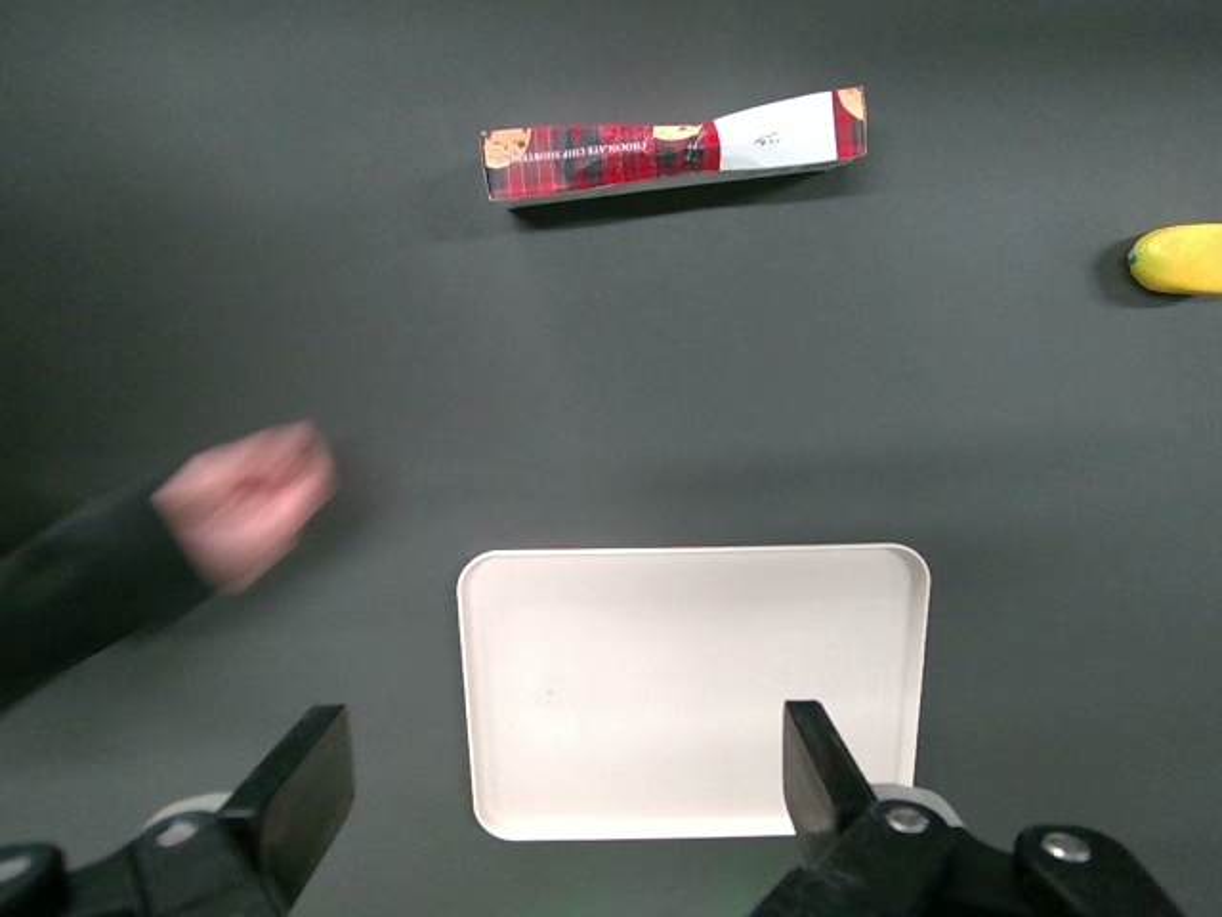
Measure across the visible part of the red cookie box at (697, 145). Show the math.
Real span ≈ 23.8 cm
Edge pixels: (483, 172), (866, 124)
Span in pixels = √((866 - 483)² + (172 - 124)²) = 386 px
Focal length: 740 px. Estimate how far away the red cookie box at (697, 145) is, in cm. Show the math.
Depth = focal length × real span / span in pixels = 740 × 23.8 / 386 = 45.6 cm
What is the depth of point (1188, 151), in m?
0.497
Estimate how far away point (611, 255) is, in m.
0.511
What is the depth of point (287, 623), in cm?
57.3
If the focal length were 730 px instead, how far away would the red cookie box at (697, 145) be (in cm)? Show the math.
Depth = focal length × real span / span in pixels = 730 × 23.8 / 386 = 45.0 cm
